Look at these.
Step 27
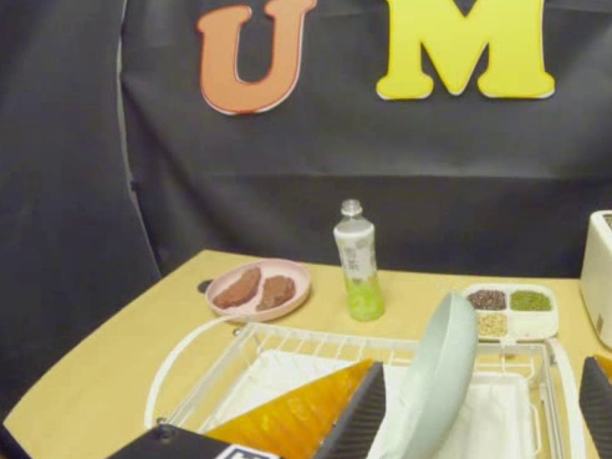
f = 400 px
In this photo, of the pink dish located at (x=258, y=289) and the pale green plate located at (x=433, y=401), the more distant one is the pink dish.
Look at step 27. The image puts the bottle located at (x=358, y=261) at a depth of 24in.
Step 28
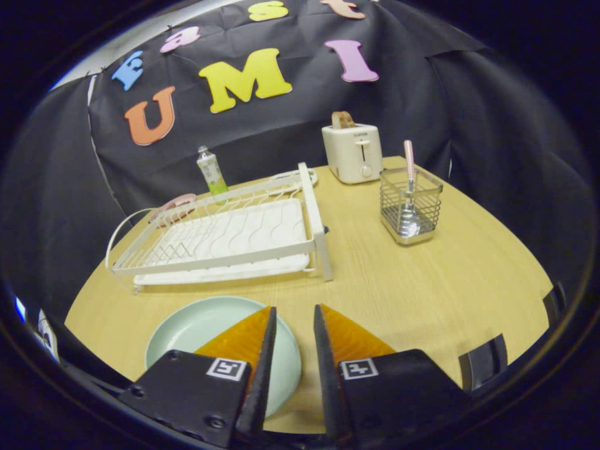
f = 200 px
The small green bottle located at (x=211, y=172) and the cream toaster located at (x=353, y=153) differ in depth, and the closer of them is the cream toaster.
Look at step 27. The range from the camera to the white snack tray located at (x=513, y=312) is 22in.
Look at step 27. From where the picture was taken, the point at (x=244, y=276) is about 32in away.
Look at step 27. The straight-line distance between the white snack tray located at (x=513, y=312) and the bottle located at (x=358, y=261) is 10in.
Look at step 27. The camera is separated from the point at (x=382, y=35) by 28in.
